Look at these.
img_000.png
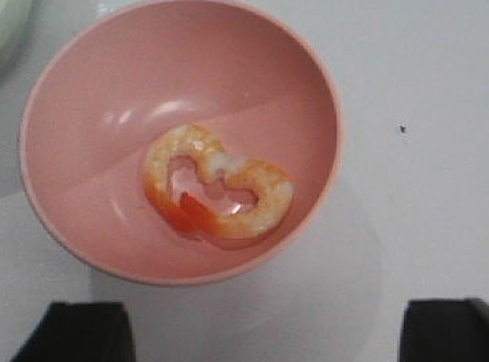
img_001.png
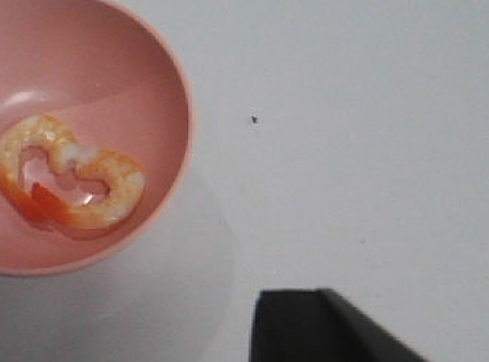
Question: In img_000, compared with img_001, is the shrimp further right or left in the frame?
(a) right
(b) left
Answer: a

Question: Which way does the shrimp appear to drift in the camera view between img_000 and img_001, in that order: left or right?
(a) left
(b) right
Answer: a

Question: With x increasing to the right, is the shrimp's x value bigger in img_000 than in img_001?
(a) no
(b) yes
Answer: b

